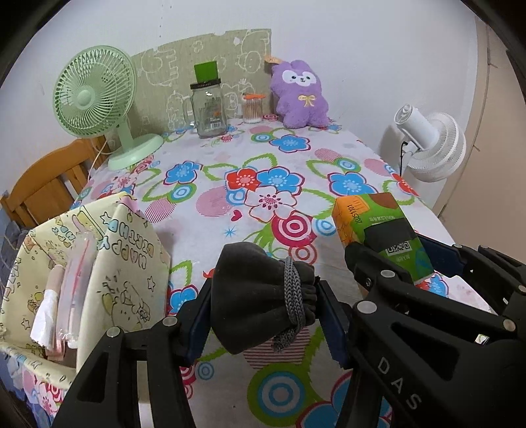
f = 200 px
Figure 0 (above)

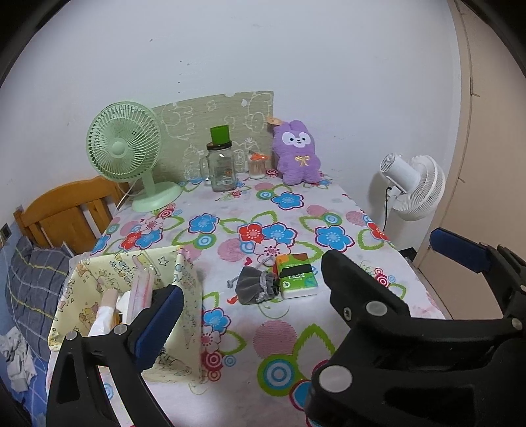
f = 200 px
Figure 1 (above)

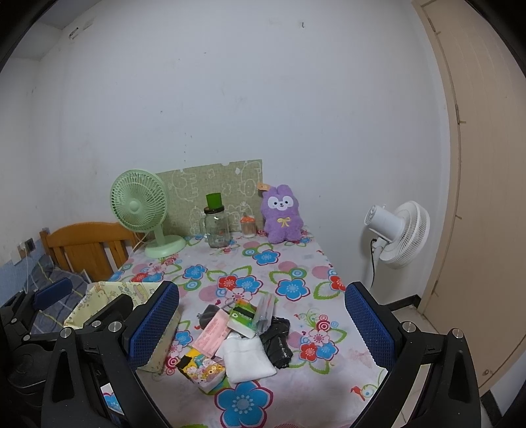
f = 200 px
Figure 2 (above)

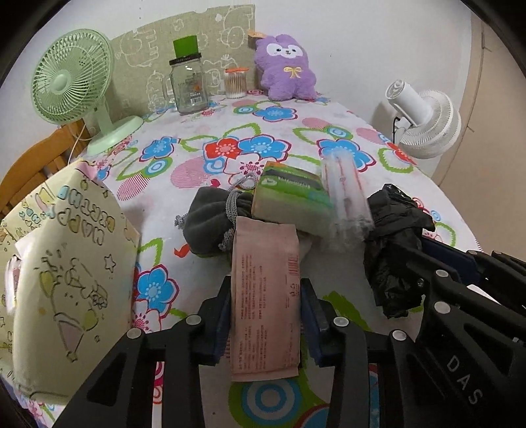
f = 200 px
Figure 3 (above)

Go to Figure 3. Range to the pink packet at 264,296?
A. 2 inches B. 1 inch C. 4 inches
C. 4 inches
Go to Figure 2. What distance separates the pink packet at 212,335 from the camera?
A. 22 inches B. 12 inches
B. 12 inches
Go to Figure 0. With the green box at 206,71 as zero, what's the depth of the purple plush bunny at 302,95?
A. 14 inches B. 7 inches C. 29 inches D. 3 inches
D. 3 inches
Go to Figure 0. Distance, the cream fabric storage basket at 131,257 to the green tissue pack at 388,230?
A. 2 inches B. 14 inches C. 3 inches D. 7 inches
D. 7 inches
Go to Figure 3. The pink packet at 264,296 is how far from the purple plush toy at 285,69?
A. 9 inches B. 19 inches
B. 19 inches
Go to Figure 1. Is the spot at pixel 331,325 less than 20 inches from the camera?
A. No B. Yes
B. Yes
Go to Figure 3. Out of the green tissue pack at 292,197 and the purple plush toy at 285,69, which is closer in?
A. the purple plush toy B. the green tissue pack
B. the green tissue pack
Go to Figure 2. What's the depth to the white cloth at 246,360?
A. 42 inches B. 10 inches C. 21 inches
B. 10 inches
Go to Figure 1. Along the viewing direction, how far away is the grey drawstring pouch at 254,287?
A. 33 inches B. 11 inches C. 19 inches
B. 11 inches
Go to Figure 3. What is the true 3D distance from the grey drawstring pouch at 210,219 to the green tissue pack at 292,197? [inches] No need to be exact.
2 inches
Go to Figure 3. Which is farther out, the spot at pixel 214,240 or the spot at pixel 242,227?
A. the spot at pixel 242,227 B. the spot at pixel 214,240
B. the spot at pixel 214,240
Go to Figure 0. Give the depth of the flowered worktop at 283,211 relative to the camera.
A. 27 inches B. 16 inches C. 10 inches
C. 10 inches
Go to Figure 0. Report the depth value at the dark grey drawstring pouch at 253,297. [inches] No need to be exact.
4 inches
